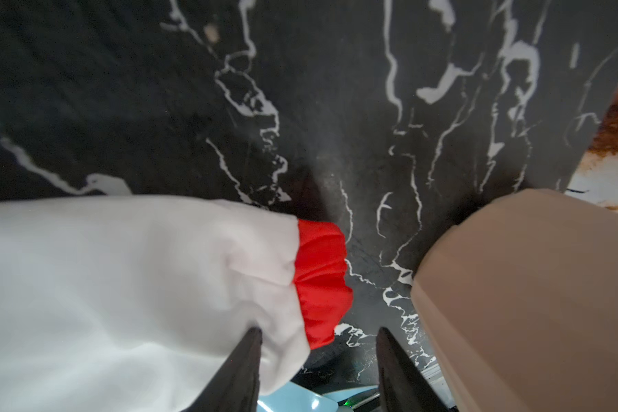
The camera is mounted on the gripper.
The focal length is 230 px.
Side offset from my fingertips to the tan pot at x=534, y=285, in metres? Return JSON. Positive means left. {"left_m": -0.087}
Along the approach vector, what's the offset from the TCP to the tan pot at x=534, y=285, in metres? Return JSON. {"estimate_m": 0.009}
